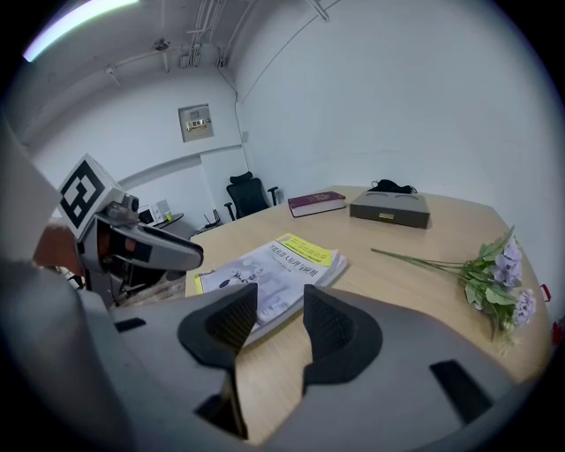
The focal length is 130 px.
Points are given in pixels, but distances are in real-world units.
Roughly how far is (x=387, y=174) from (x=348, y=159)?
27.4cm

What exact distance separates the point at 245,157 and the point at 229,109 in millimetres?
838

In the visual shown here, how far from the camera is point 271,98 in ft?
3.557

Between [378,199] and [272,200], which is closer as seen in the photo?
[378,199]

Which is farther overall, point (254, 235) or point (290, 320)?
point (254, 235)

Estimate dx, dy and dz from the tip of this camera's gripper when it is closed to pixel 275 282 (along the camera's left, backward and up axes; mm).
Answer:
(3, -109, -52)

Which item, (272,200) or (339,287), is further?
(272,200)

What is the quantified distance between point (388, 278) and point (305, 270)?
0.484 ft

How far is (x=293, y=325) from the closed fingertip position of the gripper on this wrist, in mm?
103

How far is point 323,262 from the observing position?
0.232m

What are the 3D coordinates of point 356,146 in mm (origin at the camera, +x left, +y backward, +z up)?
(-471, -712, 471)

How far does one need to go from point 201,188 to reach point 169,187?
46.8 cm

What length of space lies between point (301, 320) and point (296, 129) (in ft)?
4.256

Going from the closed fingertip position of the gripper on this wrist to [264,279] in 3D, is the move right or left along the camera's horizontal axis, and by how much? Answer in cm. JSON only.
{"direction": "left", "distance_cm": 2.4}

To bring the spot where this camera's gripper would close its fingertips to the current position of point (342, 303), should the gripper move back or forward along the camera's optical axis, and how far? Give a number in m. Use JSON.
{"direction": "back", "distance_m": 0.041}

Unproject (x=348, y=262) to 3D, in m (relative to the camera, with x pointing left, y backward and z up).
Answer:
(-0.131, -0.240, -0.081)

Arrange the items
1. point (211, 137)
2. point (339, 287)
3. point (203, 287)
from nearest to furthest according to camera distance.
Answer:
1. point (339, 287)
2. point (203, 287)
3. point (211, 137)

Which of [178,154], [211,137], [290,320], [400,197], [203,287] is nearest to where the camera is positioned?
[290,320]

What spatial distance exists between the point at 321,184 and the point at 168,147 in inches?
79.84

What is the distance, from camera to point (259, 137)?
1527mm

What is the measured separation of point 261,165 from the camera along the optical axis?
172.3cm

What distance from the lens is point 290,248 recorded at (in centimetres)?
30.2

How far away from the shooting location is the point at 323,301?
71mm

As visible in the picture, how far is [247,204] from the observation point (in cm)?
183.2

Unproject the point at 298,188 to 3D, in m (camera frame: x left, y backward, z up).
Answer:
(-0.175, -1.314, 0.334)

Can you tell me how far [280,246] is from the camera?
0.316 m

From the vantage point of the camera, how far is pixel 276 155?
1.393 meters
